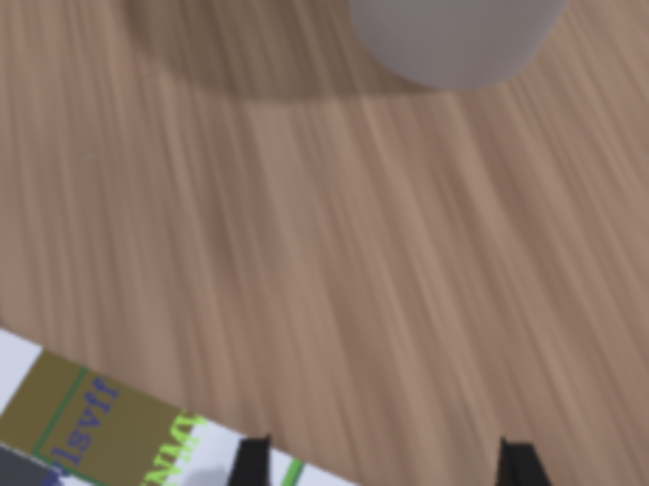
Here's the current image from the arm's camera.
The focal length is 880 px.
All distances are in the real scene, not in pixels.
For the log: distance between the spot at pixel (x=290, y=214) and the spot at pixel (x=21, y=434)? It comes to 0.078 m.
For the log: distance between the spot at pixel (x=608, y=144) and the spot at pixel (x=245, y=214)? It comes to 0.096 m.
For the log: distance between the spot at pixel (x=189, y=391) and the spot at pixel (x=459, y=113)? It comes to 0.101 m.
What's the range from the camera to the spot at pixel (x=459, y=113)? Somewhere near 0.231 m.
